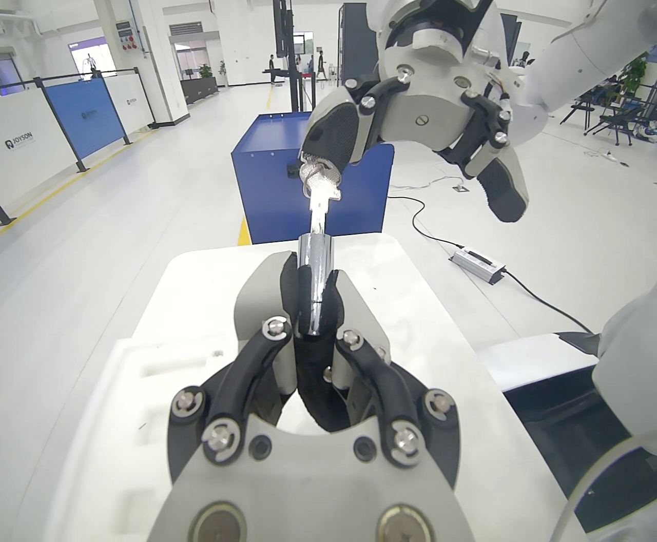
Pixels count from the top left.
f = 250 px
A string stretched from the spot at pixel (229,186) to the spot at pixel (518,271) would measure 2.59 m.
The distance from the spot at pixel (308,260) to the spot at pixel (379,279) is 0.44 m.
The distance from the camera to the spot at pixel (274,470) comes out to 0.05 m.
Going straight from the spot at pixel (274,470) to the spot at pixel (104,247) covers 2.37 m.
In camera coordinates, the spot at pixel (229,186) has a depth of 2.58 m.
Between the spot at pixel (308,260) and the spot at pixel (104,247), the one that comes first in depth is the spot at pixel (308,260).
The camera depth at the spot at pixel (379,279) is 0.54 m.
